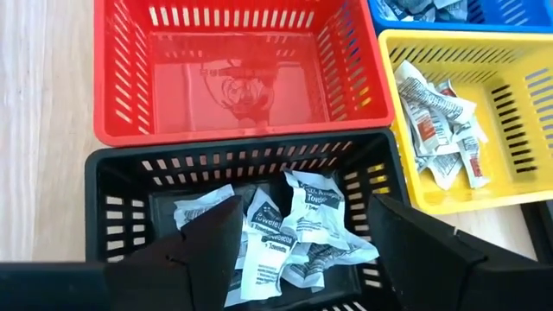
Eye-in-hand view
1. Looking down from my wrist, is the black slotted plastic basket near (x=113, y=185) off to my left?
yes
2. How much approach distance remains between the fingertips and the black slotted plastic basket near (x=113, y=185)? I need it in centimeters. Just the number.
2.3
